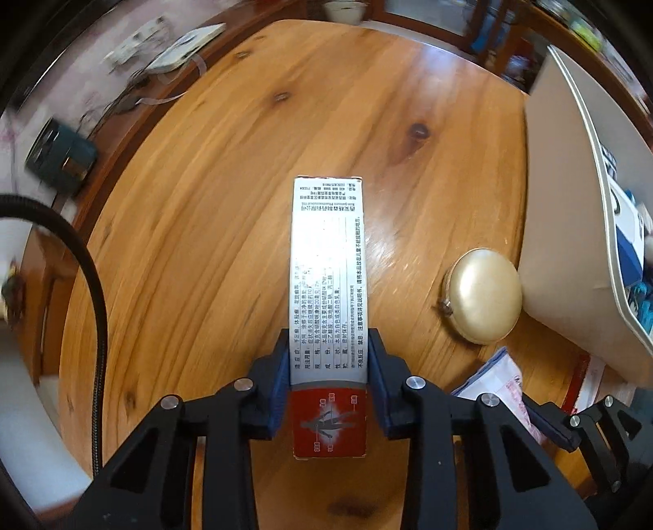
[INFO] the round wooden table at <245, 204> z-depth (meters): 0.16
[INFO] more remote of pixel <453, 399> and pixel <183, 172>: pixel <183, 172>
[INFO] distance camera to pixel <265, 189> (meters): 0.16
